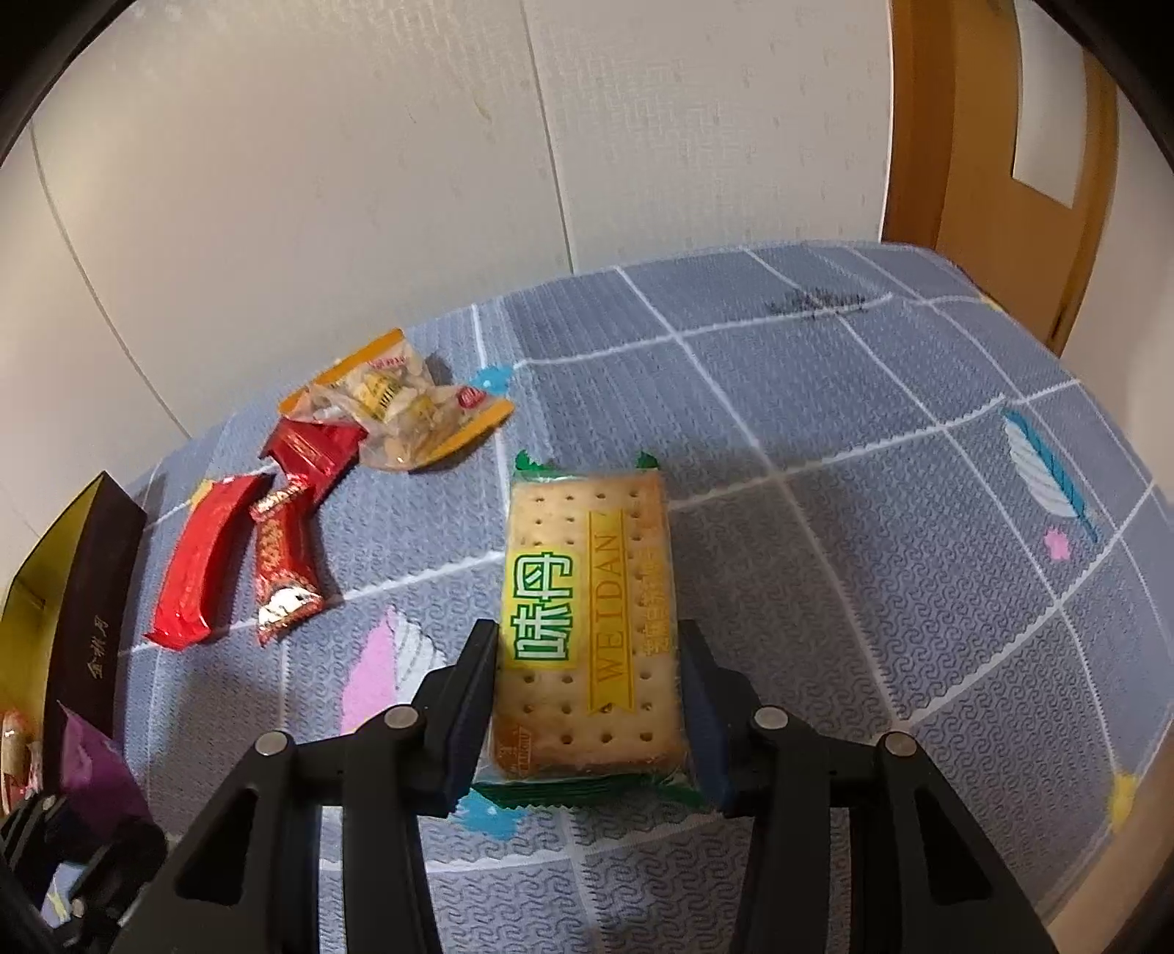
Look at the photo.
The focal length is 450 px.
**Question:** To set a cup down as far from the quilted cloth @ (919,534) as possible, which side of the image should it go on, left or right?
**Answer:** Left.

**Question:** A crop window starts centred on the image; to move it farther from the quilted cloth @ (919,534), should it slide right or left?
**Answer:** Left.

